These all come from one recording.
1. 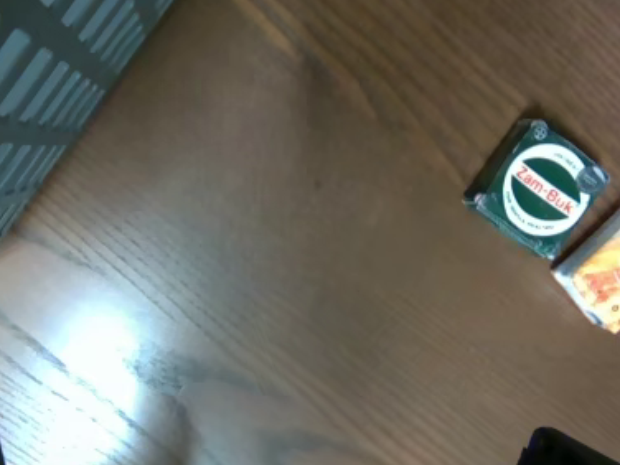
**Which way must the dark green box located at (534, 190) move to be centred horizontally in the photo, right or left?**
Left.

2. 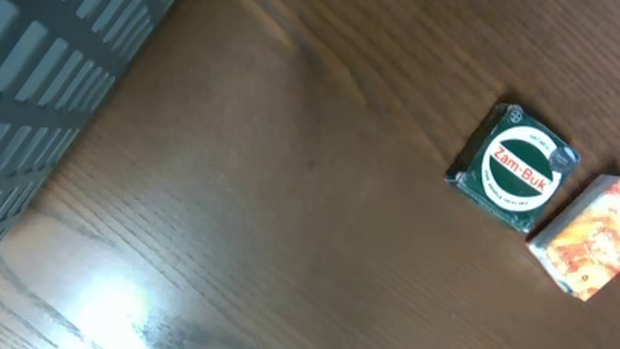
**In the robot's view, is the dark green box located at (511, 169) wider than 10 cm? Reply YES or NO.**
NO.

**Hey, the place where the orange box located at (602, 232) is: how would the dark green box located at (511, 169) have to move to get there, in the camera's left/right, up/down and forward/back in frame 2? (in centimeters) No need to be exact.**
6 cm to the right, 4 cm down, 0 cm forward.

